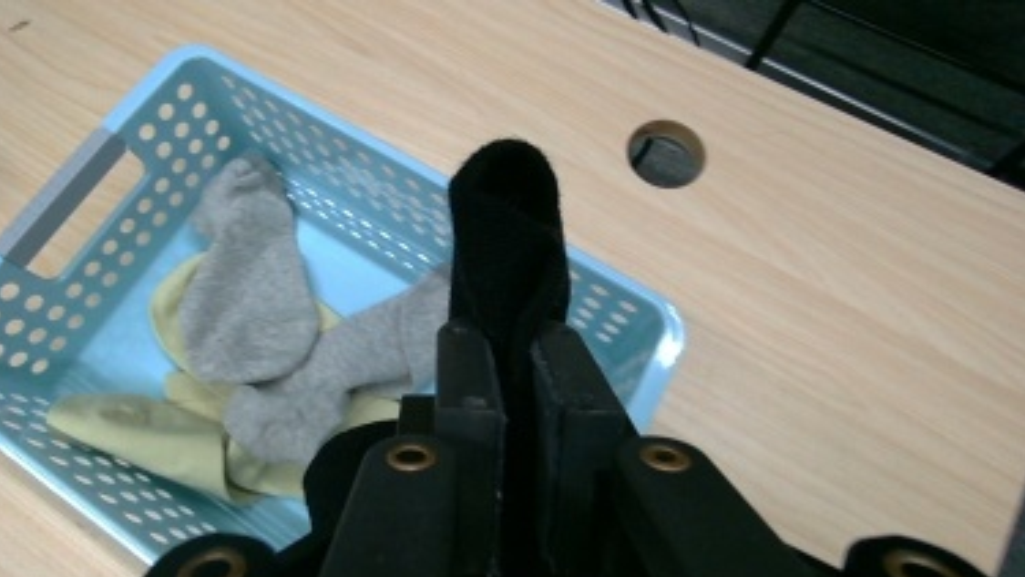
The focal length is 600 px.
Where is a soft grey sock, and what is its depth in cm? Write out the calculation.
Pixel: (247, 313)
Edge pixels: (193, 283), (299, 258)
Size in the image = √((299 − 193)² + (283 − 258)²) = 109 px
Real size ≈ 6.0 cm
Distance from the camera = focal length × real size ÷ size in the image = 600 × 6.0 ÷ 109 = 33.0 cm
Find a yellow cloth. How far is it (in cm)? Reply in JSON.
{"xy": [159, 433], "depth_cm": 28.8}
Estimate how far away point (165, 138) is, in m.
0.32
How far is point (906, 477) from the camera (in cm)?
31.6
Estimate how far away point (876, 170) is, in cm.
36.4
